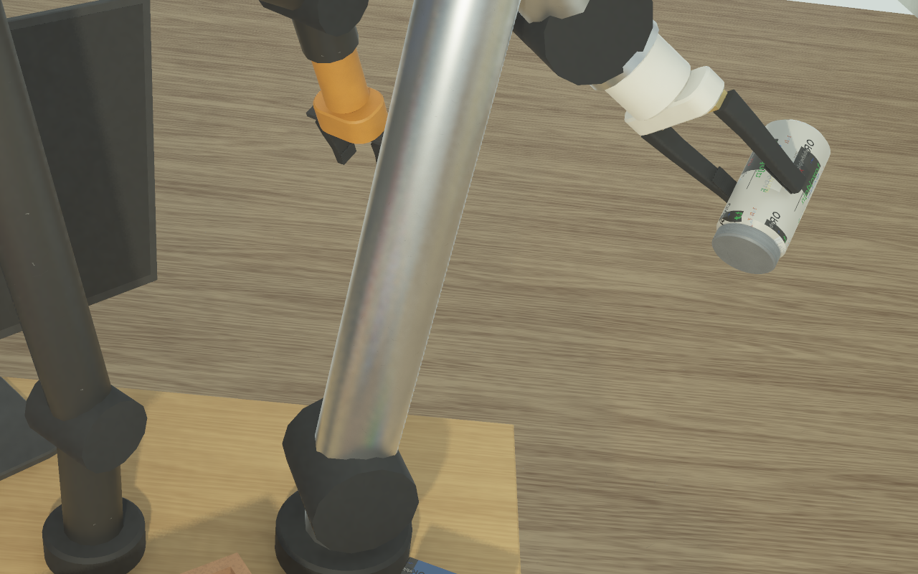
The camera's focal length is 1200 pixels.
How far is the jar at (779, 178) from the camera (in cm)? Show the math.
True size ~ 15.4 cm
Opposite edges: (736, 268), (806, 123)
Size in pixels = sqrt((806 - 736)**2 + (268 - 123)**2) = 161 px
Depth = focal length * true size / size in pixels = 1200 * 15.4 / 161 = 114.8 cm
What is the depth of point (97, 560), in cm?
112.2
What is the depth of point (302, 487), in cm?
112.8
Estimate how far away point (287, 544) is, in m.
1.164
